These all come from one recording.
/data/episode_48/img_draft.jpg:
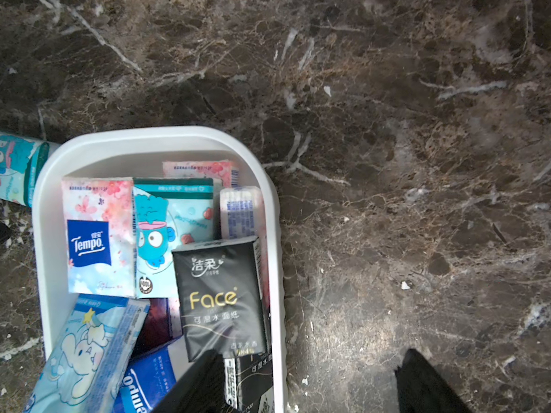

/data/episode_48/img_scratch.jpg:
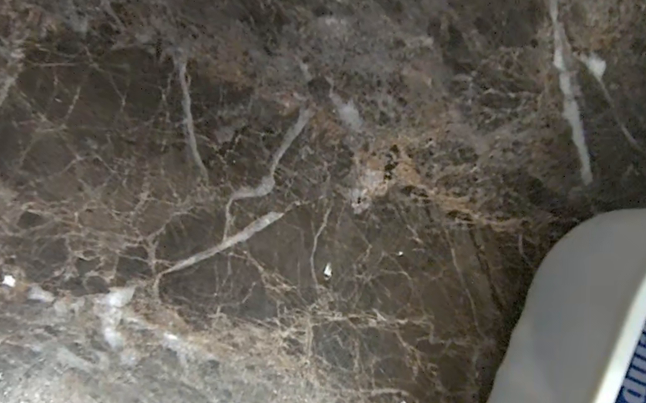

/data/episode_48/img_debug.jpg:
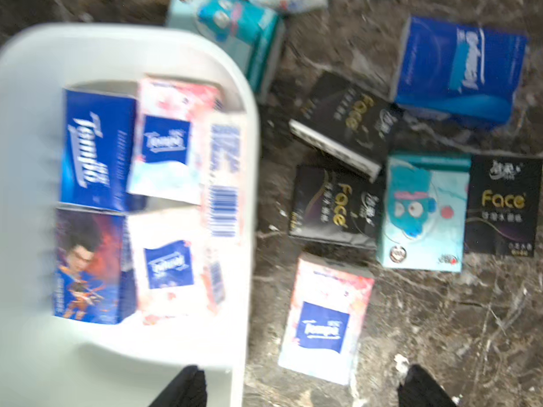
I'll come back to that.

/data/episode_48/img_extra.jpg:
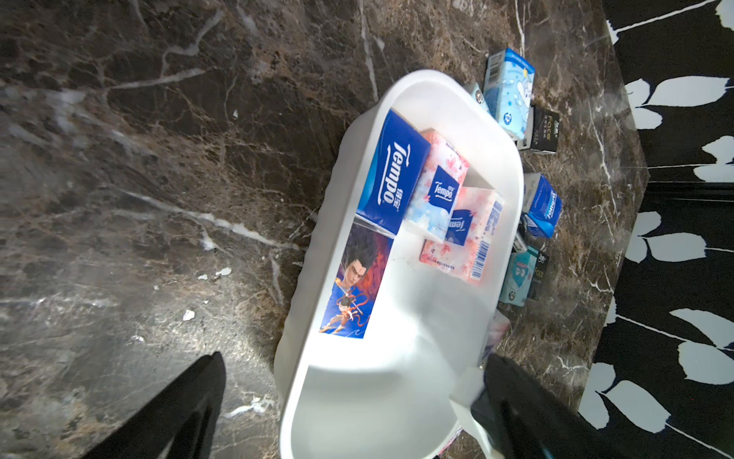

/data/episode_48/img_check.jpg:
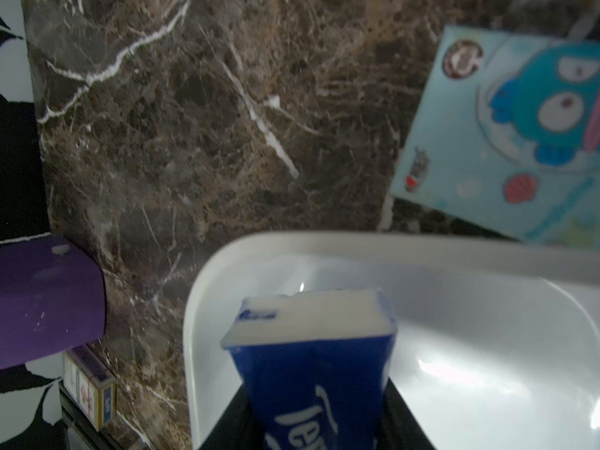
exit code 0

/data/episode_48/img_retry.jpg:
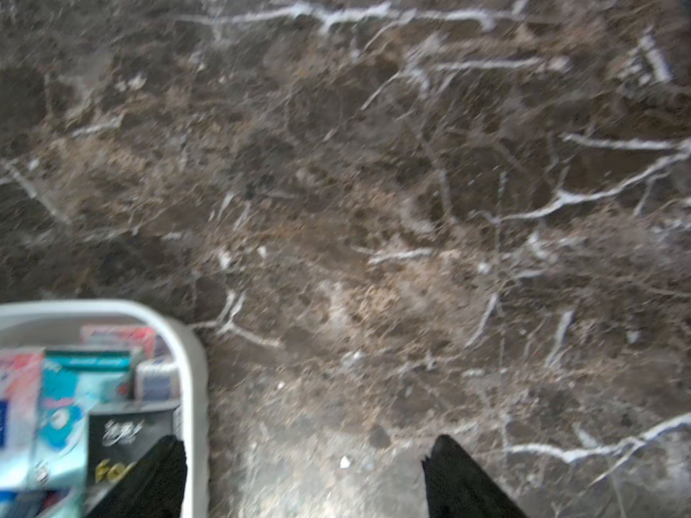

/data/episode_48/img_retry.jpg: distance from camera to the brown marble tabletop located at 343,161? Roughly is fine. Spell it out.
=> twenty-seven centimetres
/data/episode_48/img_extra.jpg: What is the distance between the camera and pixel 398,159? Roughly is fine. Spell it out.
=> eighteen centimetres
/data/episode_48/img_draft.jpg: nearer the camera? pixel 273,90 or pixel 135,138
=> pixel 135,138
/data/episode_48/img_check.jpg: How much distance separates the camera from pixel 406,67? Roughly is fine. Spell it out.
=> eleven centimetres
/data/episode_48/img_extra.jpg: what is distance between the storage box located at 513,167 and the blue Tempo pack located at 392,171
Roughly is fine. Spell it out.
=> eleven centimetres
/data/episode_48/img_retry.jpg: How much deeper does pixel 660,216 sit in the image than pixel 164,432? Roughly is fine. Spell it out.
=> ten centimetres
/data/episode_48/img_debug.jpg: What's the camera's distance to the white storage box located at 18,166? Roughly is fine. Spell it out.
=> twenty centimetres
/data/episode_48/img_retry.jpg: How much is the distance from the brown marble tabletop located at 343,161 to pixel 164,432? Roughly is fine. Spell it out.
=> twenty-two centimetres
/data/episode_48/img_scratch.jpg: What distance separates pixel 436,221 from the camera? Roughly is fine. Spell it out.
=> twenty-one centimetres
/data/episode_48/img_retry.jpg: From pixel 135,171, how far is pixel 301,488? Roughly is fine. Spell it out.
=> twenty-seven centimetres
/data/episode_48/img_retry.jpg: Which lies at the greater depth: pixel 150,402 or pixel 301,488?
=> pixel 301,488
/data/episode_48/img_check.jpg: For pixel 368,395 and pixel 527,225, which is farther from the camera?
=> pixel 527,225
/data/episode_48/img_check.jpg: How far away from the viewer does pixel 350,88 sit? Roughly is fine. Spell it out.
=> twelve centimetres
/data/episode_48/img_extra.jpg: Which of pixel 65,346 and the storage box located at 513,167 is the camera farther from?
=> the storage box located at 513,167
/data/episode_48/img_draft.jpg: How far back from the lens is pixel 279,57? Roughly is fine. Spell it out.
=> twenty-two centimetres
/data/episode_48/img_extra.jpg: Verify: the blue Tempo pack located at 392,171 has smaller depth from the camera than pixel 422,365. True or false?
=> true
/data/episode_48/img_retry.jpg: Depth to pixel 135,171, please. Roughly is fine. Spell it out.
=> twenty-five centimetres
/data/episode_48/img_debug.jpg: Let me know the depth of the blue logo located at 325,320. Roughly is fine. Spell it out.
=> twenty centimetres
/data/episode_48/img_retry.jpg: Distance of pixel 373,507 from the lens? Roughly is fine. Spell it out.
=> twenty-four centimetres
